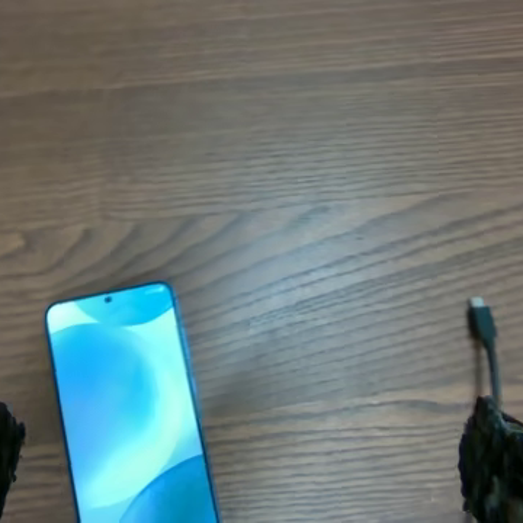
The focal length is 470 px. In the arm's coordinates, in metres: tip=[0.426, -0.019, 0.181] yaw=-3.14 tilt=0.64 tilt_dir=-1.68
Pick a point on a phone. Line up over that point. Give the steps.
Phone: at (118, 346)
Spot straight below the gripper: (218, 374)
Error right in the picture ≈ -0.058 m
Error up in the picture ≈ 0.016 m
Picture right, in the arm's axes = (cos(yaw), sin(yaw)) = (cos(-3.14), sin(-3.14)) = (-1.000, -0.002)
Picture up, in the arm's axes = (-sin(yaw), cos(yaw)) = (0.002, -1.000)
Move = error right · picture right + error up · picture up = -0.058 · (-1.000, -0.002) + 0.016 · (0.002, -1.000) = (0.058, -0.016) m
Target = tip + move = (0.426, -0.019) + (0.058, -0.016) = (0.484, -0.035) m
Distance to move = √(0.058² + (-0.016)²) = 0.060 m
Lined up already (within 0.02 m)? 0.060 ≥ 0.02, so no
